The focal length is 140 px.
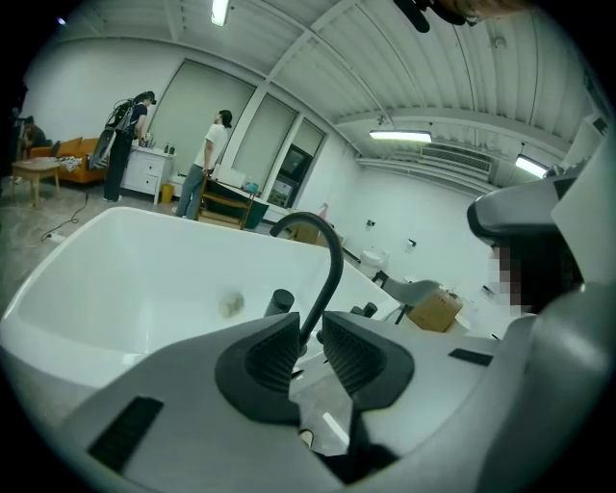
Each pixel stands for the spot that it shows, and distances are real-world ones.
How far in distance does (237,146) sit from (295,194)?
5.507ft

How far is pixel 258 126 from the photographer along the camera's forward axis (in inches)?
89.82

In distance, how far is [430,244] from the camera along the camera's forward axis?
242.4 centimetres

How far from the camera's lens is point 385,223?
10.458 feet

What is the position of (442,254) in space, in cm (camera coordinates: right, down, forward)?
(255.9, 21.1, 223.4)

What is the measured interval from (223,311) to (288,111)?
3570mm

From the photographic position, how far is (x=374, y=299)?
2.862 ft

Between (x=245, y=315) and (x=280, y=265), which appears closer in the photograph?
(x=245, y=315)

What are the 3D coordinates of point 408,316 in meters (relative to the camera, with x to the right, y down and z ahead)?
(1.582, 1.163, 1.926)

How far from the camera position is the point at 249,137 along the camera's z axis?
2.303m

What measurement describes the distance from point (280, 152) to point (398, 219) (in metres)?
2.955

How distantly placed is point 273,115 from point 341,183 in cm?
232.1

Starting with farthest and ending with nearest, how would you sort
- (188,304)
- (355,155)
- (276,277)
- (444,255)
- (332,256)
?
(355,155) > (444,255) > (276,277) > (188,304) > (332,256)

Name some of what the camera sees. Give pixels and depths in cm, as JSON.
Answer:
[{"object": "spout", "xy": [332, 261], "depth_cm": 26.3}]

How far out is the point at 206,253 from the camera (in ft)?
2.242

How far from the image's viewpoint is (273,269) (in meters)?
0.971

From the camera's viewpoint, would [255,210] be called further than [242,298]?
Yes

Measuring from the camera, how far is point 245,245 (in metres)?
0.824
